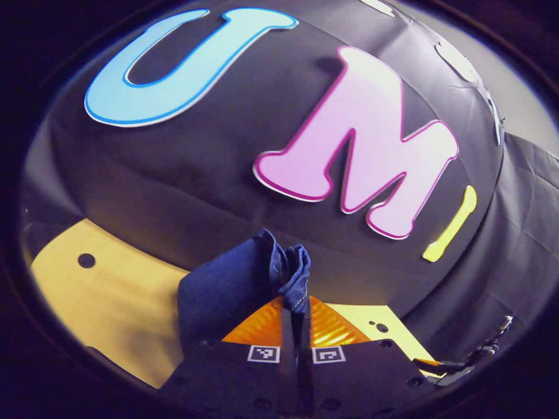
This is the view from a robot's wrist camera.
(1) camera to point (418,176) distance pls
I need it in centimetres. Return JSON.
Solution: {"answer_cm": 26.6}
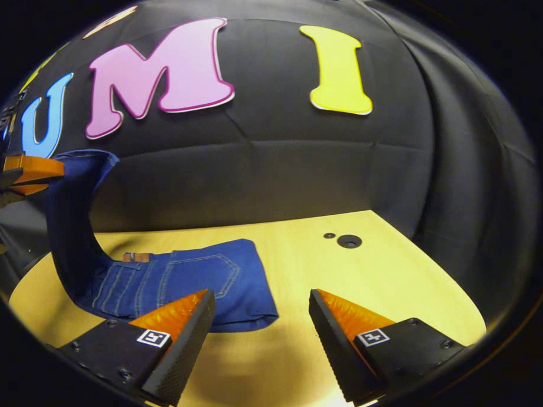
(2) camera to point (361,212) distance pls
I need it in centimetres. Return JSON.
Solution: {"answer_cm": 49.5}
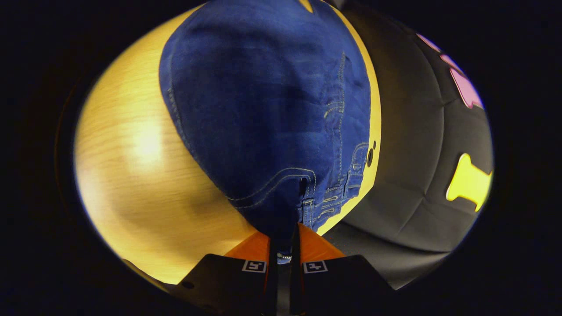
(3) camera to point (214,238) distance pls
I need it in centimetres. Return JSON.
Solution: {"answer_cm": 8.8}
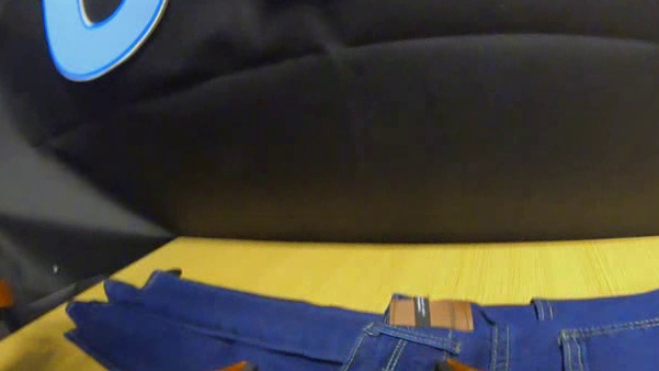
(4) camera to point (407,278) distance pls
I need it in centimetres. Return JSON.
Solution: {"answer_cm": 36.4}
